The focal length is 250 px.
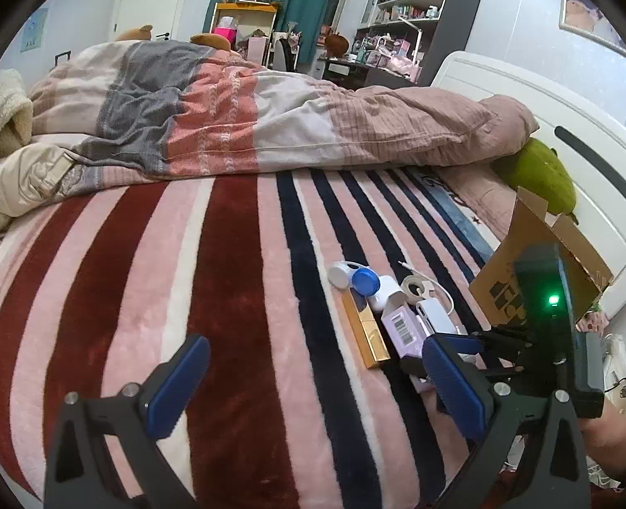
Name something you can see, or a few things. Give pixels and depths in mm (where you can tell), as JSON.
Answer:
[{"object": "green plush", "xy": [544, 177]}, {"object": "purple box", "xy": [403, 329], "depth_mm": 223}, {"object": "crumpled quilt", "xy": [256, 107], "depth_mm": 393}, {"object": "white headboard", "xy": [564, 148]}]

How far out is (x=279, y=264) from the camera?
27.7cm

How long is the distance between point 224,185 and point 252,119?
0.432 ft

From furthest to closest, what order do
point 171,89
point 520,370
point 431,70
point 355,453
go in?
point 431,70
point 171,89
point 355,453
point 520,370

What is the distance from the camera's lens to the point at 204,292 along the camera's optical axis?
22.5 cm

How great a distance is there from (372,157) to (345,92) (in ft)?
0.724

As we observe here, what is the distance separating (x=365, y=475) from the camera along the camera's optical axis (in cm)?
13.3

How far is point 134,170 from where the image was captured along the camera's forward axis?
1.045ft

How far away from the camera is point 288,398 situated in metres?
0.172

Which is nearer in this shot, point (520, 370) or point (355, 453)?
point (520, 370)

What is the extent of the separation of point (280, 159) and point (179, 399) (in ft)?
1.344

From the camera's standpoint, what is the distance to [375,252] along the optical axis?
33.6cm

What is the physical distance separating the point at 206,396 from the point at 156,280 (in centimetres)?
12.8

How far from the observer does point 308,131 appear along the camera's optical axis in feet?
1.379

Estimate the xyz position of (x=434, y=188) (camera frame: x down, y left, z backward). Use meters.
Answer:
(-0.175, -0.317, -0.588)

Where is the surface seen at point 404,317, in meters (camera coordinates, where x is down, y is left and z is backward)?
(0.061, -0.089, -0.230)

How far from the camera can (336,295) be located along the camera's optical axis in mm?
266

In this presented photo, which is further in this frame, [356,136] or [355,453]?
[356,136]
